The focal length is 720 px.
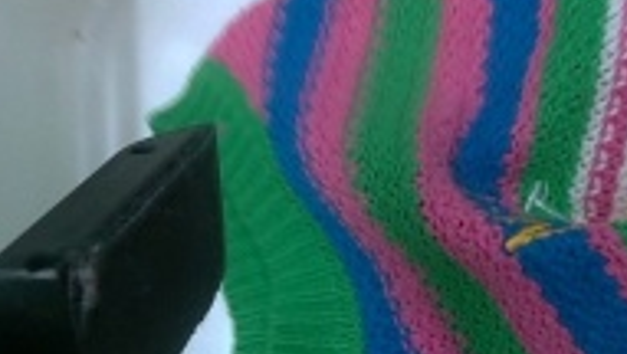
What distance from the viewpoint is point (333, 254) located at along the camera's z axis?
0.190 meters

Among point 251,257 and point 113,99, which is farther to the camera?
point 113,99

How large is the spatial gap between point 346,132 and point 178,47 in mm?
69

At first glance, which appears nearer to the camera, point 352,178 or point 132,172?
point 132,172

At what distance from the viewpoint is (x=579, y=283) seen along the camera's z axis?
166 millimetres

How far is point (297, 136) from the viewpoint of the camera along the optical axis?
0.654ft

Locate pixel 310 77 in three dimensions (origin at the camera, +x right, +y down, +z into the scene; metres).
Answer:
(0.000, -0.028, 0.203)

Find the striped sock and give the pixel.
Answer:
(556, 234)

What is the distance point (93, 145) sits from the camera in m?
0.227

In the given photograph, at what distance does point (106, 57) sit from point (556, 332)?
15.8 cm

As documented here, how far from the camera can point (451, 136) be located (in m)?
0.187

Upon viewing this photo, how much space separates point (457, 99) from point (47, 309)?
139mm

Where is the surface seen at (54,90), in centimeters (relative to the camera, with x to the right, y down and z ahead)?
(-7.4, -2.6, 22.1)

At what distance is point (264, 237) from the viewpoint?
0.199 metres

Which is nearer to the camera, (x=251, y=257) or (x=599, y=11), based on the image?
(x=599, y=11)

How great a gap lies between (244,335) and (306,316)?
0.060 ft

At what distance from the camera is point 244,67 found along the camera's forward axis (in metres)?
0.210

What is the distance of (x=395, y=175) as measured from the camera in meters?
0.186
